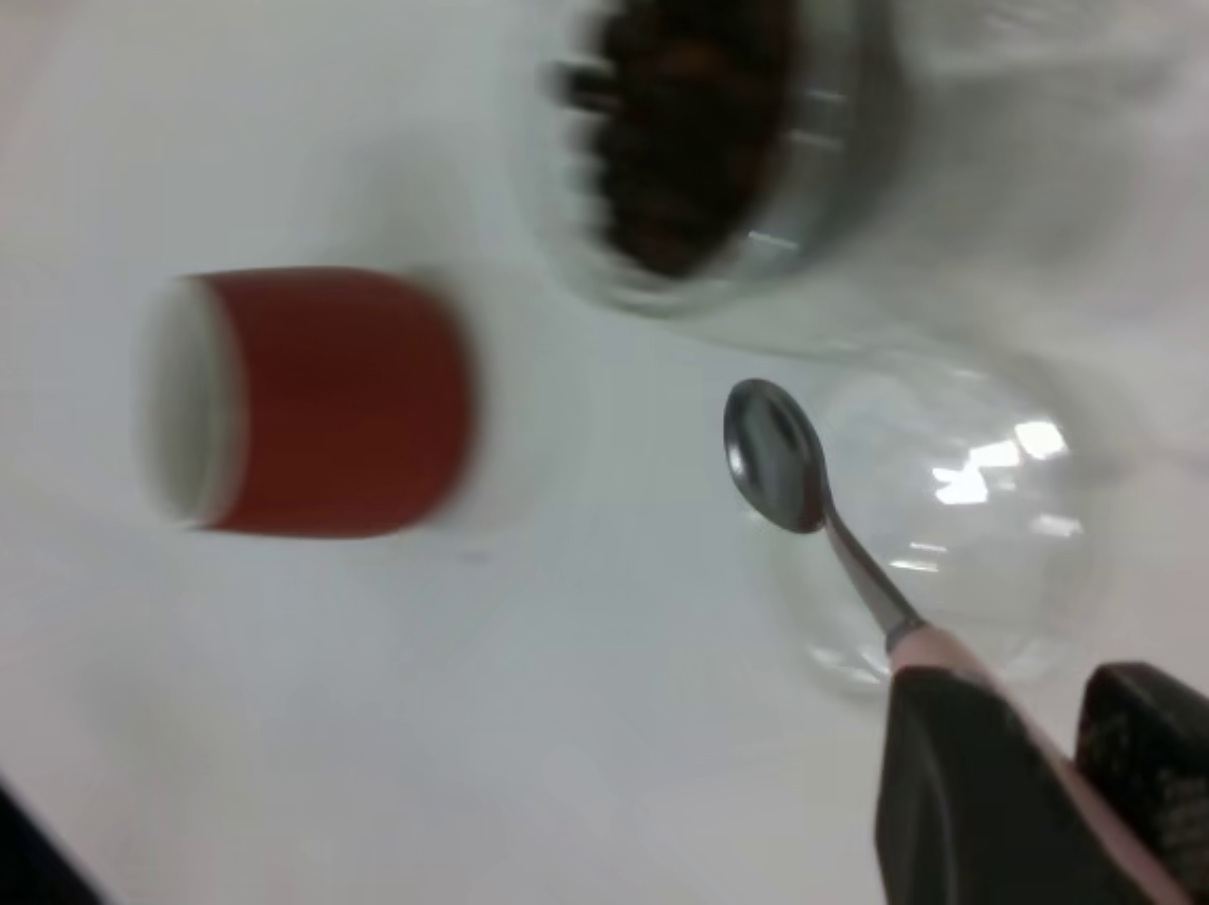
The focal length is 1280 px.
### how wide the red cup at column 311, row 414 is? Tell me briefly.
I'd put it at 10.8 cm.

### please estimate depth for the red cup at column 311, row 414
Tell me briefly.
The red cup at column 311, row 414 sits about 38.8 cm away.

